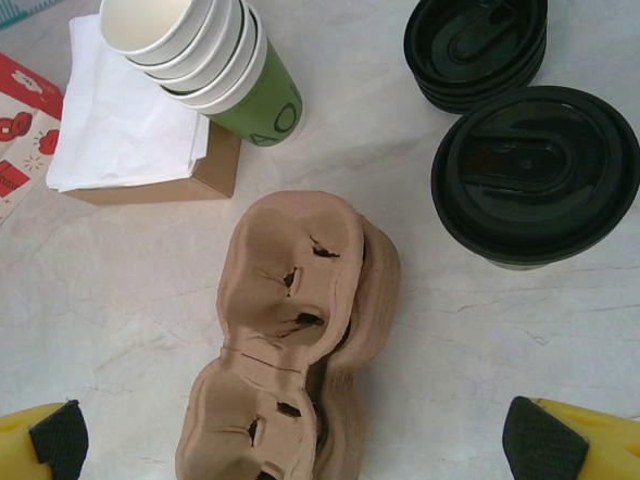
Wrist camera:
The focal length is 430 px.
Along the tool axis, the nested brown pulp cup carriers at (292, 358) sits beyond the tool tip by 129 mm.
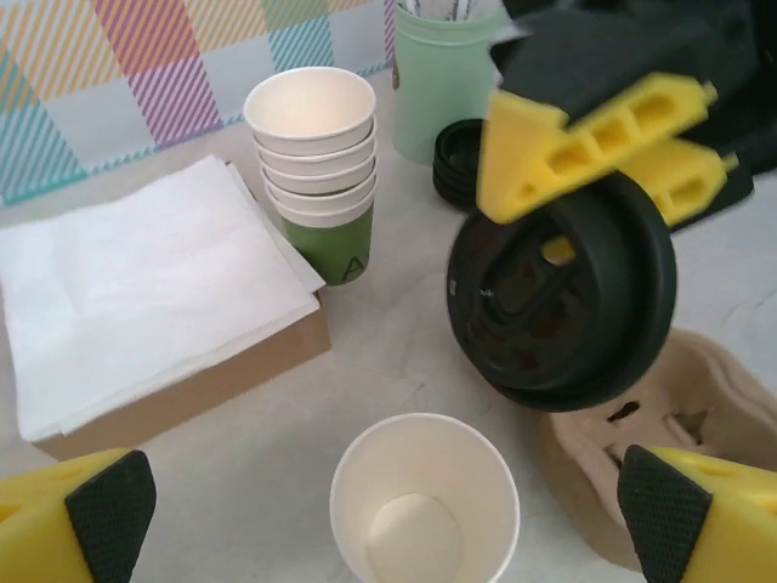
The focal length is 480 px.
Along the tool axis, the lid at (561, 298) sits beyond the tool tip by 64 mm.
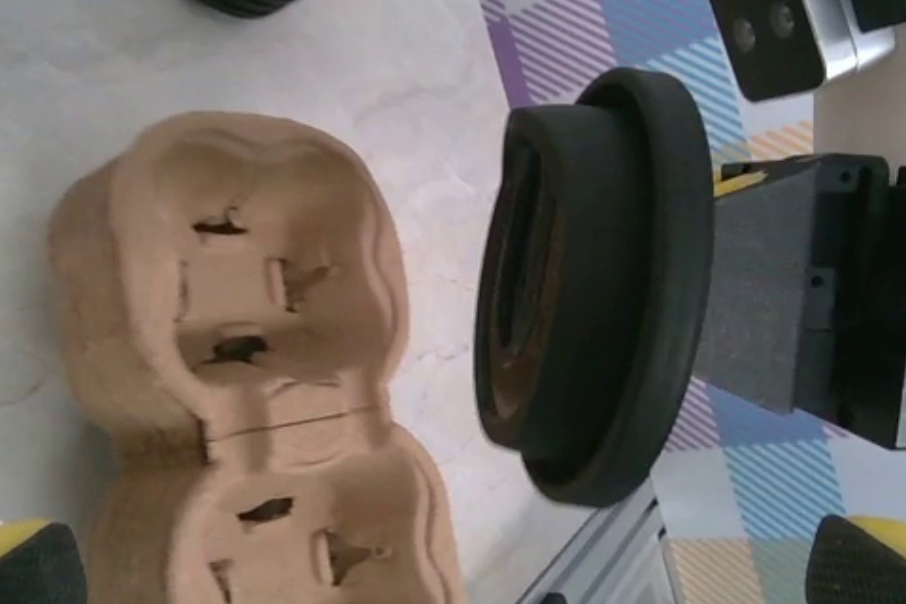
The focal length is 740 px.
Along the tool axis, the round black plastic lid at (591, 314) sits beyond the tool tip by 41 mm.
